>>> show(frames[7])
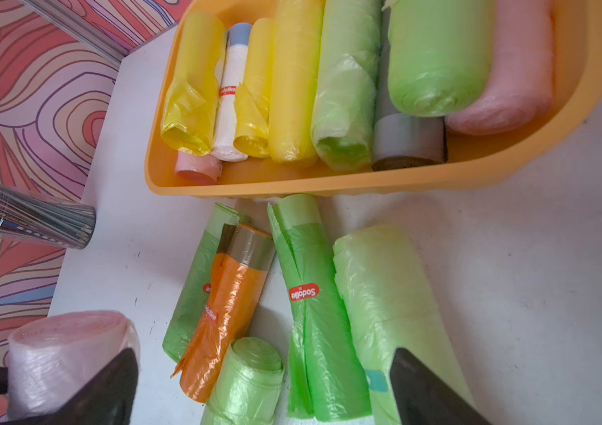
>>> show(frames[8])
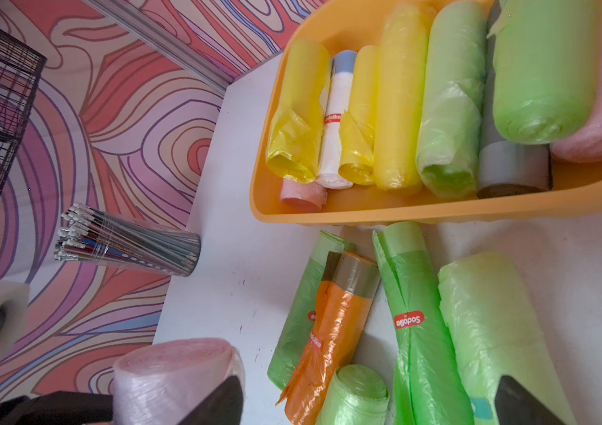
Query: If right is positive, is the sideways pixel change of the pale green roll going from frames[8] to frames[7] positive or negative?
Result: negative
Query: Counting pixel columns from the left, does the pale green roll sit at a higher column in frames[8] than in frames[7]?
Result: yes
